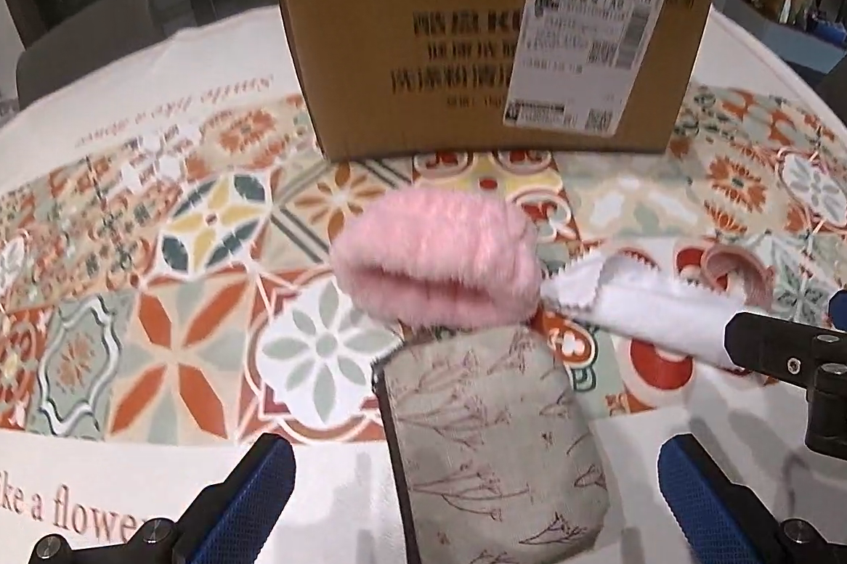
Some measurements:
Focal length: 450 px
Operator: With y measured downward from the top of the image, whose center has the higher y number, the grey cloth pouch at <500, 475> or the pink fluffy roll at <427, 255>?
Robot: the grey cloth pouch
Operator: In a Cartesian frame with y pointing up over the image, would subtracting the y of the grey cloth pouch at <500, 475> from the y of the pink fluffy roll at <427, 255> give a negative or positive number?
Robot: positive
